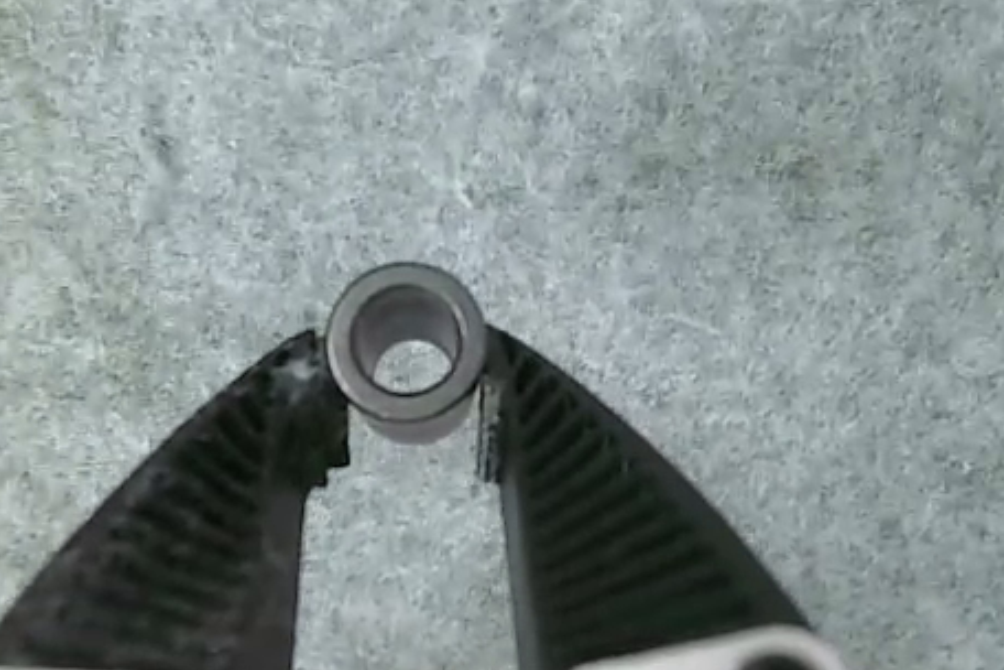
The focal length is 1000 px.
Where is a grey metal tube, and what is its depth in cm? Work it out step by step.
Position in the image: (408, 305)
Edge pixels: (348, 285), (468, 405)
Size in the image = √((468 − 348)² + (405 − 285)²) = 170 px
Real size ≈ 2.0 cm
Distance = focal length × real size / size in the image = 1000 × 2.0 / 170 = 11.8 cm
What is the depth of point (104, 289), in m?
0.196
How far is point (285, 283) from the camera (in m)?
0.200
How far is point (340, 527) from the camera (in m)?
0.209
